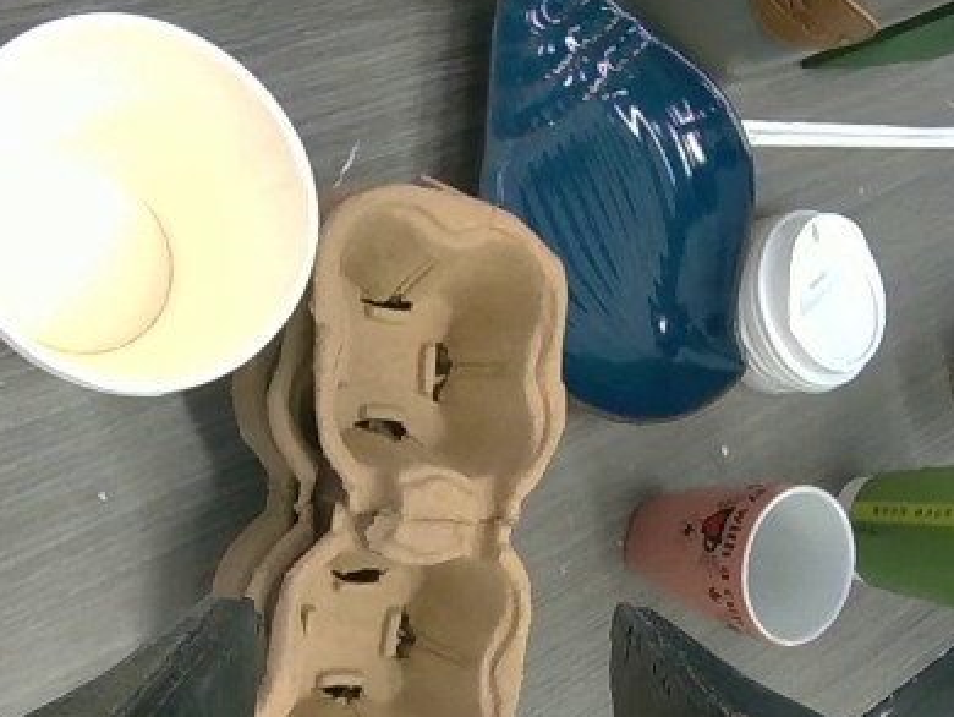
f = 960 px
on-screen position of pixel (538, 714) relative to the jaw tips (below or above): Below
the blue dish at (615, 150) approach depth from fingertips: 30 cm
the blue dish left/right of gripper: Right
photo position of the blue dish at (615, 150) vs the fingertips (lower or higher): Higher
